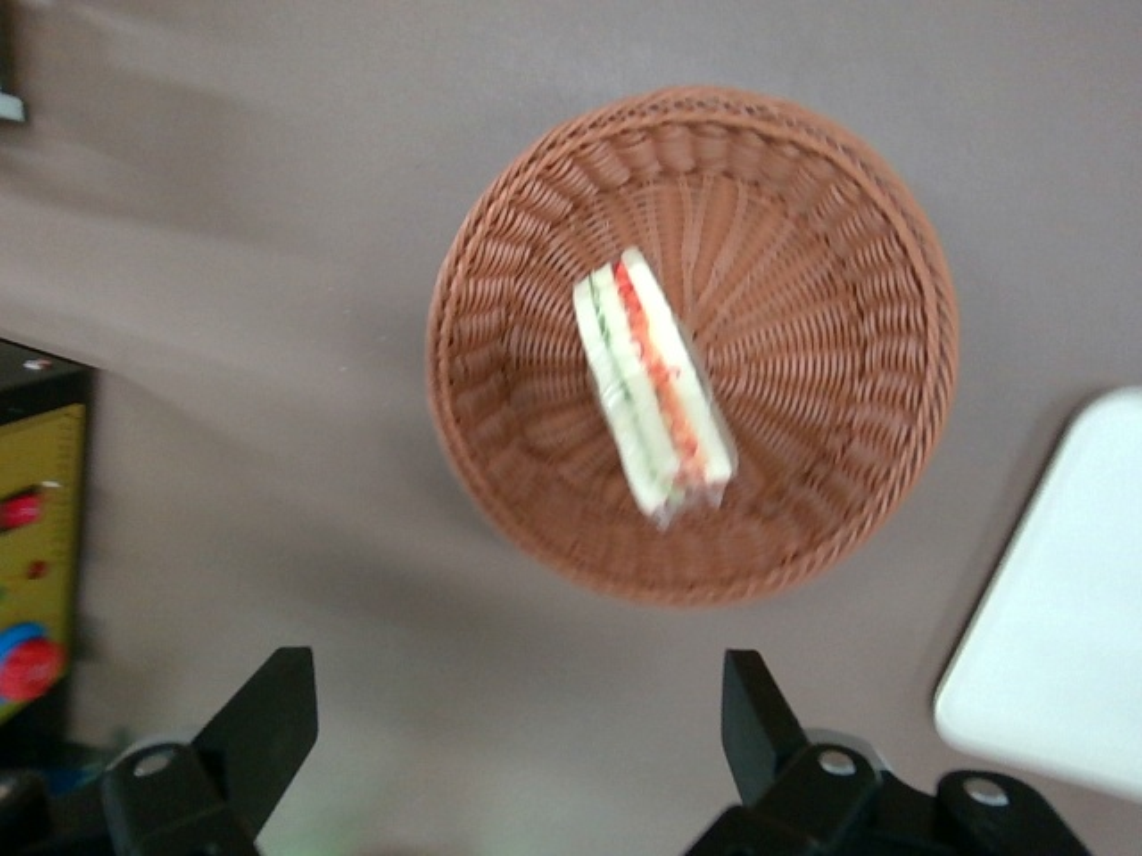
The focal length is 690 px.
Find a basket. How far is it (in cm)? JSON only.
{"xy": [794, 254], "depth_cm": 40.1}
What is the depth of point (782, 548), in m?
0.424
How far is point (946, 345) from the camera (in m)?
0.364
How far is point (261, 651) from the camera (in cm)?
53.4
